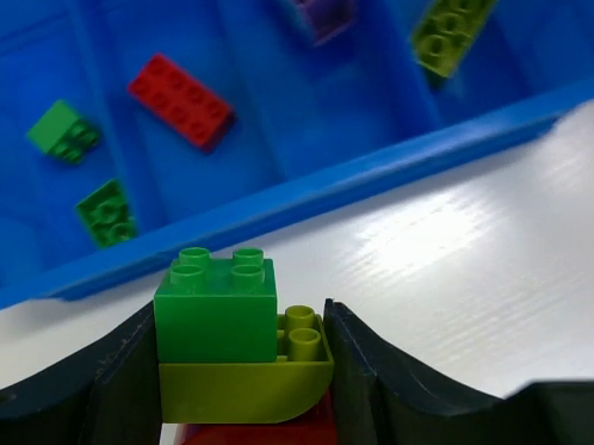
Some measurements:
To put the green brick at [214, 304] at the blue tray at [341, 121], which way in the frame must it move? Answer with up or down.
up
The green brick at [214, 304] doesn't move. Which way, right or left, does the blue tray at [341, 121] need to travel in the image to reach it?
left
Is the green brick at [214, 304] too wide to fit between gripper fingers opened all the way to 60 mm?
no
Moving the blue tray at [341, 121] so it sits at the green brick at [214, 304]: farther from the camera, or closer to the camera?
closer
